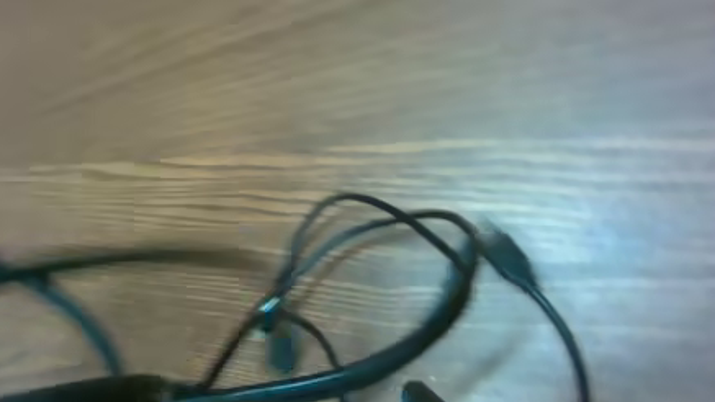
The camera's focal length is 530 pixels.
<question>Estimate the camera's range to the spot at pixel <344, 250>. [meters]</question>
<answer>0.341</answer>
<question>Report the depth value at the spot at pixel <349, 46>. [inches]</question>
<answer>14.6</answer>
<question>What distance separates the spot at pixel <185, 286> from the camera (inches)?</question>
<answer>14.8</answer>
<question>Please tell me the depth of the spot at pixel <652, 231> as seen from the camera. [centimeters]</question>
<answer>28.9</answer>
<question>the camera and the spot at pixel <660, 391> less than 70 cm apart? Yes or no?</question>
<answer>yes</answer>
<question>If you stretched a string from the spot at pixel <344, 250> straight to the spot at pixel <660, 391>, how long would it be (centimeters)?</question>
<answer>17.8</answer>
